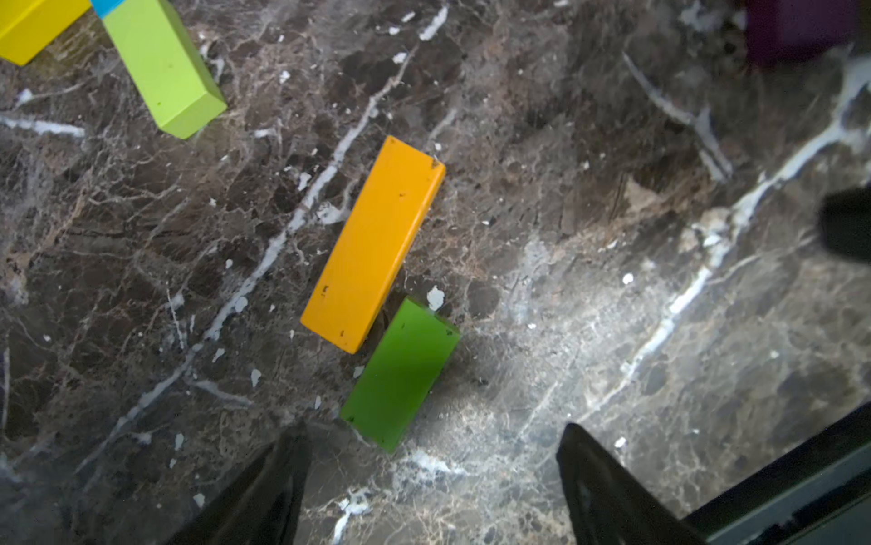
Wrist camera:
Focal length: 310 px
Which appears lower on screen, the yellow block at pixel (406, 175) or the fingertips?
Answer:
the fingertips
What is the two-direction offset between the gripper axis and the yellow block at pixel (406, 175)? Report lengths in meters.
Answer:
left 0.010 m; up 0.060 m
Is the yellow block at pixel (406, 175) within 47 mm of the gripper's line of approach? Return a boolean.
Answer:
false
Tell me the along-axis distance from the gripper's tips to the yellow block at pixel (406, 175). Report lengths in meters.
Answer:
roughly 0.076 m
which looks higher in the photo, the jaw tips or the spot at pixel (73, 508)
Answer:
the jaw tips
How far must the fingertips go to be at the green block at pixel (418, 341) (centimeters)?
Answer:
roughly 4.5 cm
